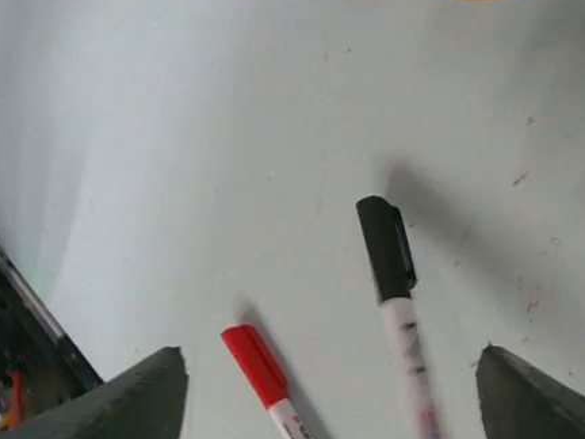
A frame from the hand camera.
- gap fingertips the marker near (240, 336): 12.2 centimeters
